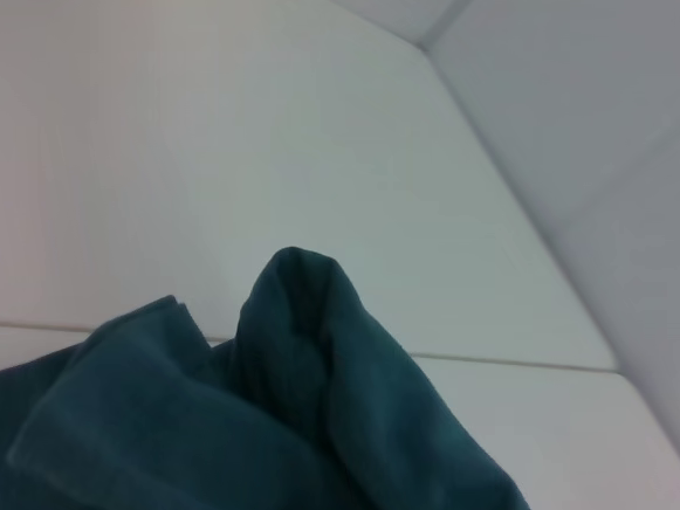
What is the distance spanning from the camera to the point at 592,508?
1.900ft

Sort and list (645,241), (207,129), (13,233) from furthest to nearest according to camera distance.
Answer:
(645,241) → (207,129) → (13,233)

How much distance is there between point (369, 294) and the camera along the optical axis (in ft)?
1.878

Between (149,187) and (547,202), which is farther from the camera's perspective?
(547,202)

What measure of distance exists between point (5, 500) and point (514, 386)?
44.1cm

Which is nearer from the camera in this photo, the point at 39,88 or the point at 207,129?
the point at 39,88

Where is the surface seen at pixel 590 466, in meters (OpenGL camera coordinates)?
(0.216, -0.183, -0.620)

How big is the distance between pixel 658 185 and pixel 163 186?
598 mm

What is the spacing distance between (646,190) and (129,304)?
0.659m

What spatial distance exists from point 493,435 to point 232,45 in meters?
0.443

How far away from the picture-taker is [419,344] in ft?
1.871

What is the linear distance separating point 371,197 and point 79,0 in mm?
302

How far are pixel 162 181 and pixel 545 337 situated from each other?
0.430 meters

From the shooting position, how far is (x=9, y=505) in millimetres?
296

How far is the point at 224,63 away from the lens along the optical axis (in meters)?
0.672

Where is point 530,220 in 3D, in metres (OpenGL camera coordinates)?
(0.249, 0.045, -0.934)

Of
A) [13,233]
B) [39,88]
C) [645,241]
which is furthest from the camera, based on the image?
[645,241]

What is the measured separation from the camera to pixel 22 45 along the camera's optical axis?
0.502 m

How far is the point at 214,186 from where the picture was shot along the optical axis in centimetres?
53.4

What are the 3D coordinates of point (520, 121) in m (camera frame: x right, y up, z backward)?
(0.247, 0.184, -0.985)

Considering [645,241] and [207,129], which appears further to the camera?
[645,241]

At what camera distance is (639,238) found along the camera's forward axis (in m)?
0.846

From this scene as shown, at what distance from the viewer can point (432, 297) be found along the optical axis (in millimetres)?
634
